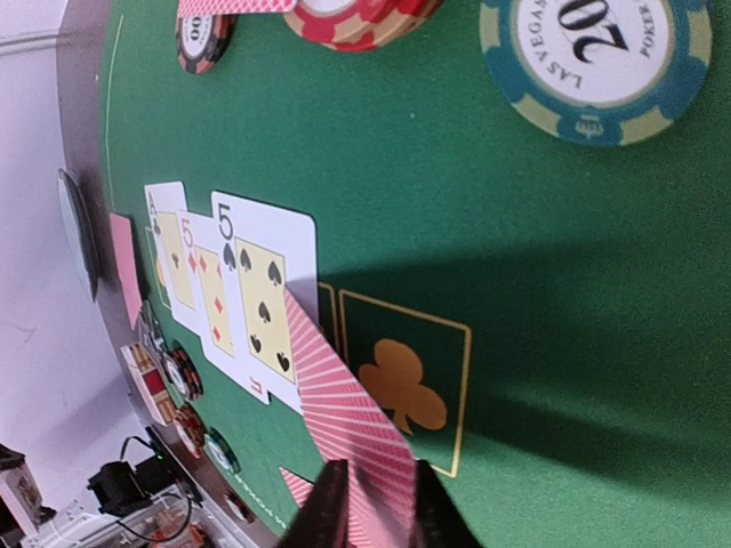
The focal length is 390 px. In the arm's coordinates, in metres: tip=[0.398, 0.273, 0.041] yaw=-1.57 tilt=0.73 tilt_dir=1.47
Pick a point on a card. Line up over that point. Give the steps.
Card: pixel (166, 196)
Spot straight below the gripper: (377, 478)
Offset right in the image ~ -0.161 m
Offset up in the image ~ 0.059 m
Image right, in the arm's axes = (cos(yaw), sin(yaw)) = (cos(-1.57), sin(-1.57)) = (0.001, -1.000)
Image up, in the arm's axes = (-sin(yaw), cos(yaw)) = (1.000, 0.001)
Move = offset right * image right + offset up * image up = -0.161 * (0.001, -1.000) + 0.059 * (1.000, 0.001) = (0.059, 0.161) m
Target = tip + move = (0.398, 0.273) + (0.059, 0.161) = (0.457, 0.434) m
Distance to move = sqrt(0.059**2 + 0.161**2) = 0.171 m
Lined up to begin with (within 0.02 m)? 0.171 >= 0.02, so no
